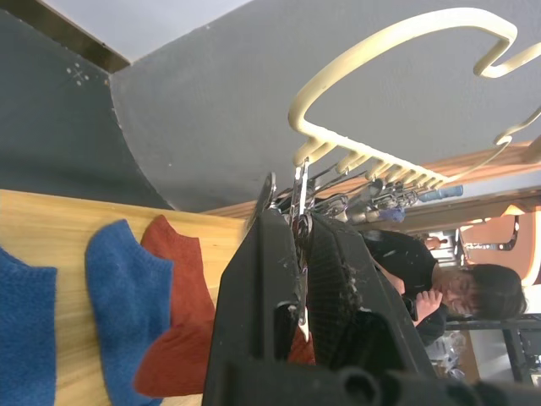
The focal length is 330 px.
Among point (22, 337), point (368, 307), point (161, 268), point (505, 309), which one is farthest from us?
point (505, 309)

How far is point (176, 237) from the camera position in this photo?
1.341 feet

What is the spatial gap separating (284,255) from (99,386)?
305 mm

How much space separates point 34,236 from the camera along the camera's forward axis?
0.28m

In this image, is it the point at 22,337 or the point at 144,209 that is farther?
the point at 144,209

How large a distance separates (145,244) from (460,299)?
0.95 metres

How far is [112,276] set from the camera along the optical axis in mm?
324

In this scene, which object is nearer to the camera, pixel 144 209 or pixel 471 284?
pixel 144 209

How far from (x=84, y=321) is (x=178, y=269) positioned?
120 millimetres

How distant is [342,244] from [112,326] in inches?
11.99

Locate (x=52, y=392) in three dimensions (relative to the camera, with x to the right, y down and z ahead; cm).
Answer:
(-16.8, 14.7, 25.4)

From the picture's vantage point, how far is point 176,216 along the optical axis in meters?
0.42

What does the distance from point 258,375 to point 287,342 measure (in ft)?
0.06

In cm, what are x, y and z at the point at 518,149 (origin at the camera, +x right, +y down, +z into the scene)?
(36.4, -7.8, 47.5)

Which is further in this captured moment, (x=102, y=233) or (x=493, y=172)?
(x=493, y=172)

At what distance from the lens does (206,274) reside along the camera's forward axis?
17.04 inches

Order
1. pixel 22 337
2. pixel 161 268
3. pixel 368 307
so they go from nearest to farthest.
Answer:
pixel 368 307 < pixel 22 337 < pixel 161 268

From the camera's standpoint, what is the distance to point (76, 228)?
31.6cm

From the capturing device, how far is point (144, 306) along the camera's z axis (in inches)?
13.45

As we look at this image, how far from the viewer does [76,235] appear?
0.31m

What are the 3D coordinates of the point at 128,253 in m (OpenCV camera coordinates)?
(-0.147, 0.053, 0.346)

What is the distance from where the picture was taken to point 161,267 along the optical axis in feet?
1.22

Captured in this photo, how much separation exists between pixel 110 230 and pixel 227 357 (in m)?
0.32
